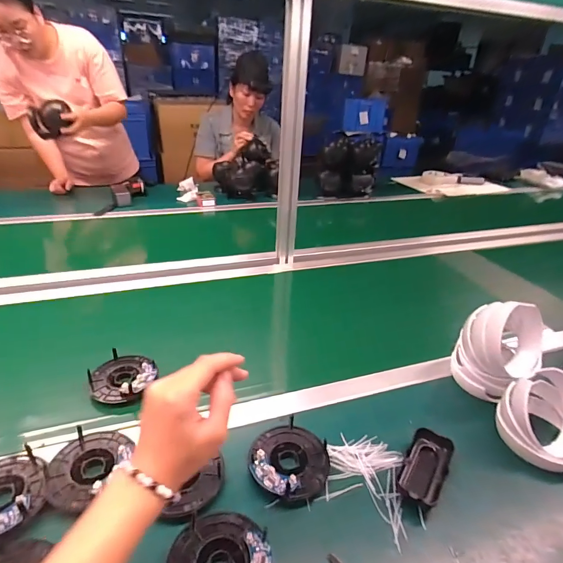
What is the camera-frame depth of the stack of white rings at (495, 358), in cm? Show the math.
Edges: (496, 302), (496, 402)
True size parallel to the image plane ≈ 16.7 cm
Size in pixels = 402 - 302 = 100 px
Focal length ≈ 370 px
Distance from the camera = focal length × true size / size in pixels = 370 × 16.7 / 100 = 61.8 cm
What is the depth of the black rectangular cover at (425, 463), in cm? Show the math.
Edges: (437, 433), (412, 501)
True size parallel to the image plane ≈ 9.3 cm
Size in pixels = √((437 - 412)² + (501 - 433)²) = 72 px
Distance from the camera = focal length × true size / size in pixels = 370 × 9.3 / 72 = 47.8 cm
